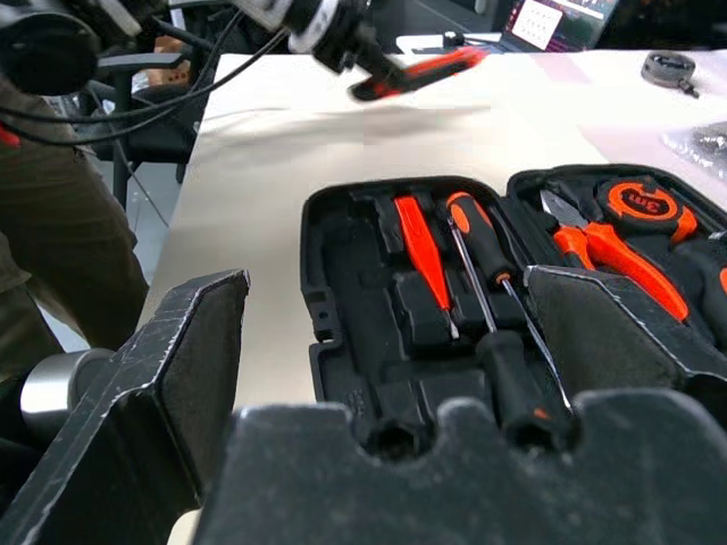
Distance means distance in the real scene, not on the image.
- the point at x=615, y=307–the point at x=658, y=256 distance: 9.9 inches.
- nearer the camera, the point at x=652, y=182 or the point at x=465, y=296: The point at x=465, y=296.
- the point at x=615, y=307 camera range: 2.7 inches.
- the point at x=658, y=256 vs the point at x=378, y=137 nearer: The point at x=658, y=256.
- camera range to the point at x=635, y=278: 10.3 inches.
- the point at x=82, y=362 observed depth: 13.8 inches.
